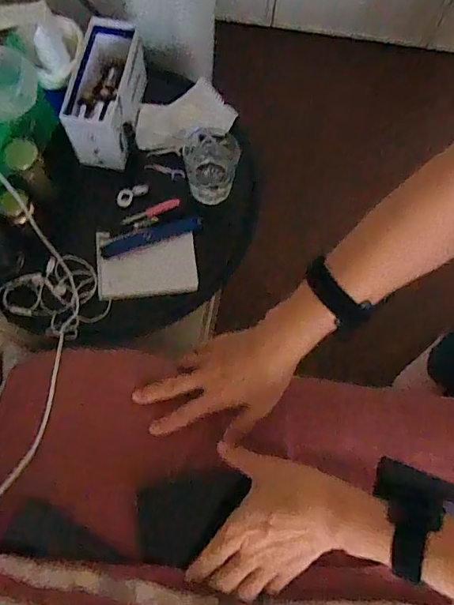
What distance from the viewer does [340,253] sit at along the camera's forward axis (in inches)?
15.06

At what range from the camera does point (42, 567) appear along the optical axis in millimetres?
403

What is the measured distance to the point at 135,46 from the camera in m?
0.728

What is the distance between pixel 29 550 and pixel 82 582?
4.43 inches

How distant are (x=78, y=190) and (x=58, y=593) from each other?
585 mm

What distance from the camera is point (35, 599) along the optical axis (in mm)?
375

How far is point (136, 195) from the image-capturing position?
2.409 ft

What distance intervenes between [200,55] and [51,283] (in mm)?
563

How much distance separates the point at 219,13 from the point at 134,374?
1.290 meters

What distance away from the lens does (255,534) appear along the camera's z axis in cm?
37.4

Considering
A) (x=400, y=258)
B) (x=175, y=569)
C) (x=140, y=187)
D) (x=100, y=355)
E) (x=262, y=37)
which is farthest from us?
(x=262, y=37)

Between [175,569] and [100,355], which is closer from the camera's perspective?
[175,569]

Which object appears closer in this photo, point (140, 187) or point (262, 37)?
point (140, 187)

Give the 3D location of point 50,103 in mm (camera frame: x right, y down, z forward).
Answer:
(-276, -311, 698)

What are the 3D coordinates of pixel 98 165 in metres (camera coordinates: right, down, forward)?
(-0.213, -0.227, 0.742)

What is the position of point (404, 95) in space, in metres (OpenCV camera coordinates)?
(0.649, -0.759, 1.638)

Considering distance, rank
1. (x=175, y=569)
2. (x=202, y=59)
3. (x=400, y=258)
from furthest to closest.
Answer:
(x=202, y=59) → (x=175, y=569) → (x=400, y=258)

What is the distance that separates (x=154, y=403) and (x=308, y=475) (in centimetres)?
17.9

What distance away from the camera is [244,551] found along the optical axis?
381mm

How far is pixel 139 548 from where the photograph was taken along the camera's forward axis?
43.4cm

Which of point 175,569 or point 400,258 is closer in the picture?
point 400,258

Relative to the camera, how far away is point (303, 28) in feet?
4.628

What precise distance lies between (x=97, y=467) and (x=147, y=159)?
511mm
